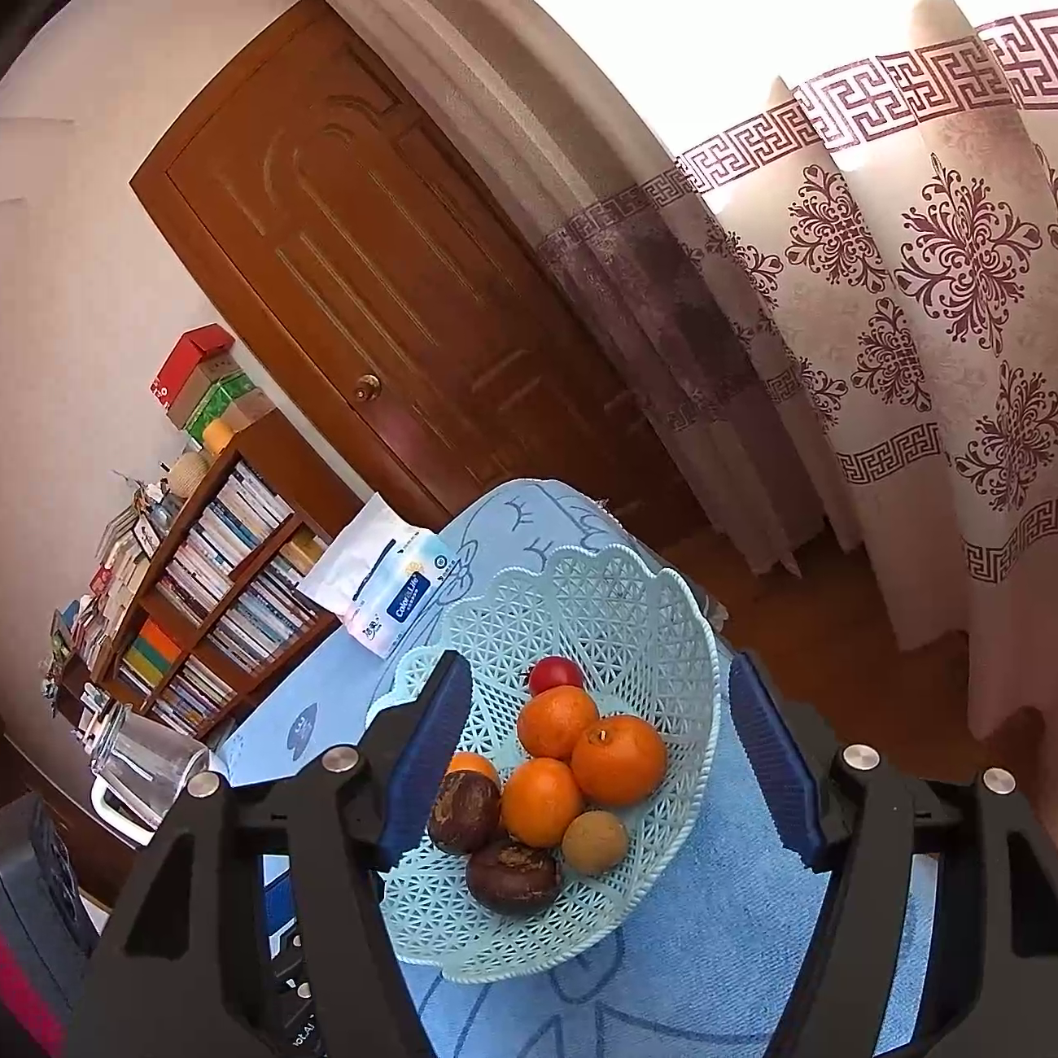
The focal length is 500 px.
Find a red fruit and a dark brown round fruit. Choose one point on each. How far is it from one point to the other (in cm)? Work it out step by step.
Red fruit: pixel (549, 674), depth ≈ 24.8 cm
Dark brown round fruit: pixel (468, 806), depth ≈ 18.5 cm
Difference across the image ≈ 5.4 cm
Depth difference = 24.8 - 18.5 = 6.3 cm
Distance = √(difference across the image² + depth difference²) = √(5.4² + 6.3²) = 8.3 cm
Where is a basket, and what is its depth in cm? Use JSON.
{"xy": [635, 630], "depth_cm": 24.2}
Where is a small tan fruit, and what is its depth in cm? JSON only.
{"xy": [594, 842], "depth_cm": 16.9}
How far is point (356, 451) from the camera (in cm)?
130.0
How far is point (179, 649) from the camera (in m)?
1.35
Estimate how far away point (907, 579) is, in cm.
65.9
